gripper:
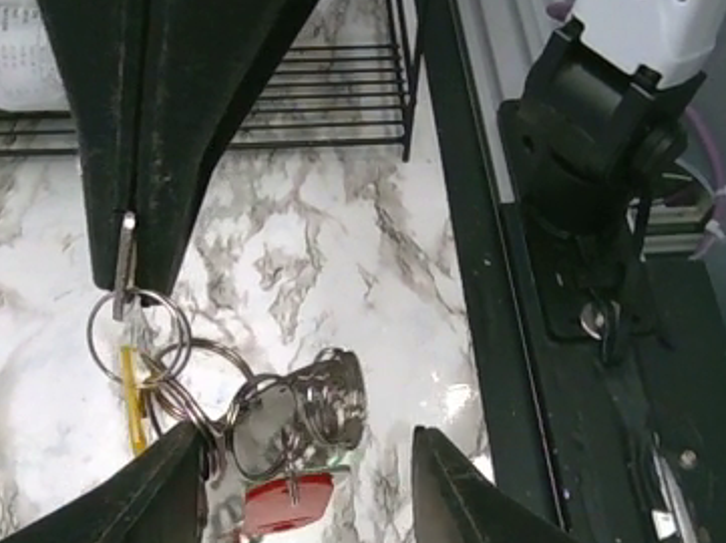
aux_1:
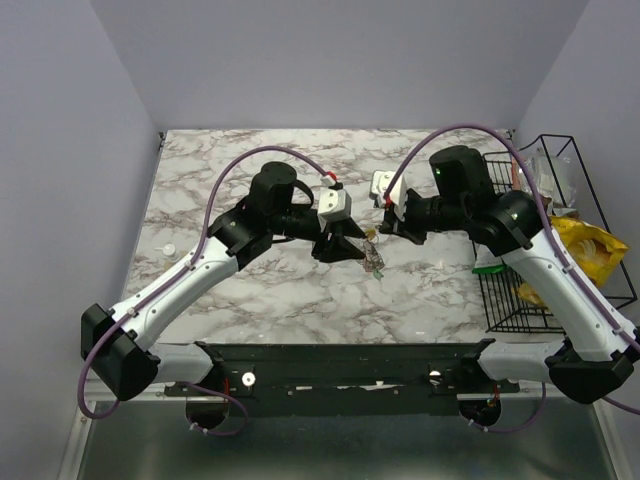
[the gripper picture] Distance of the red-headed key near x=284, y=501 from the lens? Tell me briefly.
Approximately 174 millimeters.
